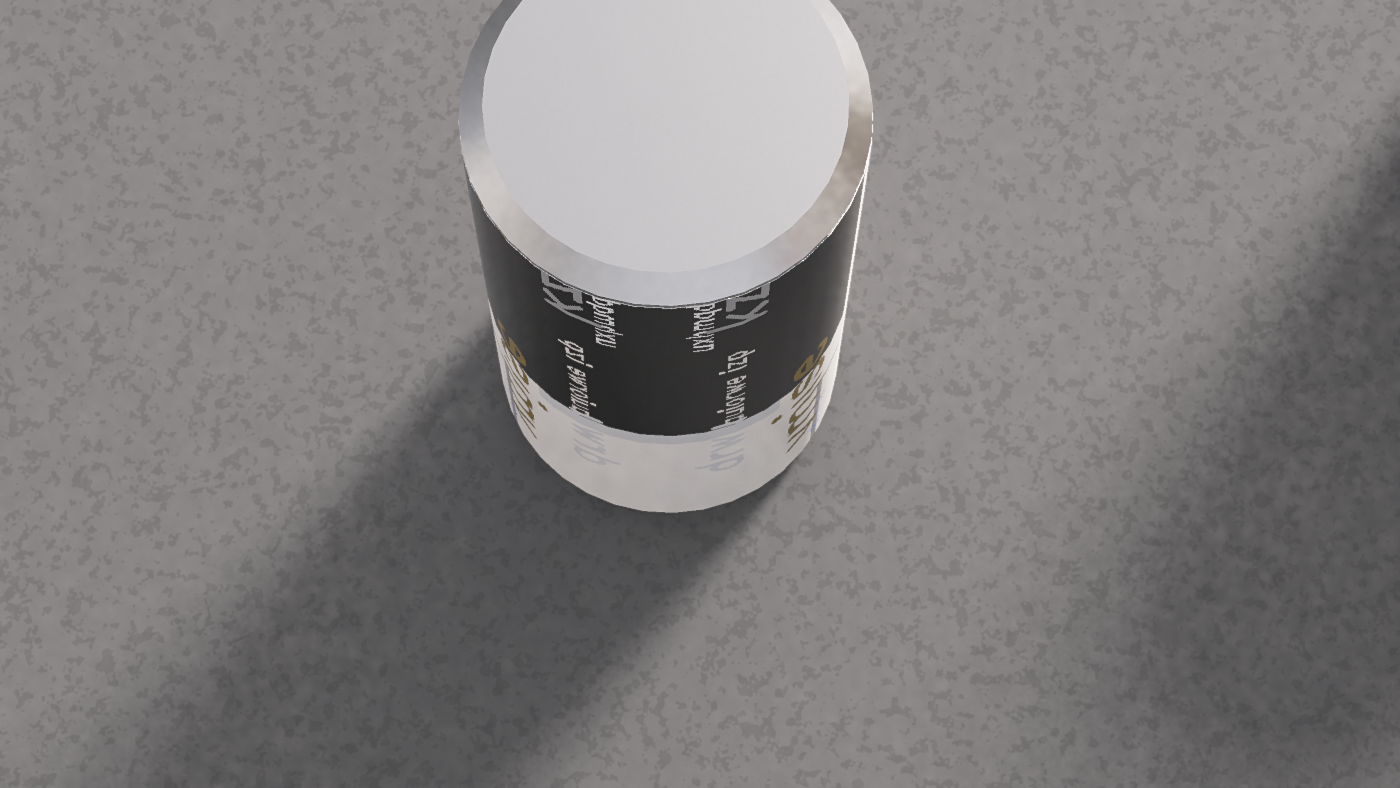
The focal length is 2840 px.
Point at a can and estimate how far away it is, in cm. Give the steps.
Pixel: (667, 233)
Edge pixels: (480, 257), (853, 257)
Size in the image = 853 - 480 = 373 px
Real size ≈ 6.2 cm
Depth = focal length * real size / size in the image = 2840 * 6.2 / 373 = 47.2 cm
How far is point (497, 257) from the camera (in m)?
0.462
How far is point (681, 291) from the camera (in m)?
0.441
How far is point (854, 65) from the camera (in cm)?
45.3
